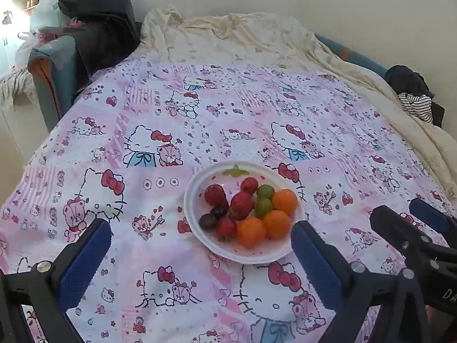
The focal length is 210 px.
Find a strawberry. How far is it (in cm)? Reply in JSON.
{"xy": [242, 205], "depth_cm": 31.0}
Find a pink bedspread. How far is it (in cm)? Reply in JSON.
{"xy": [163, 305], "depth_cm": 20.6}
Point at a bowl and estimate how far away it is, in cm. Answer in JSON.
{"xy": [228, 173], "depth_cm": 38.3}
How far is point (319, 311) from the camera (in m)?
0.197
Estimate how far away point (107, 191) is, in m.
0.306
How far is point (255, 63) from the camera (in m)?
0.933
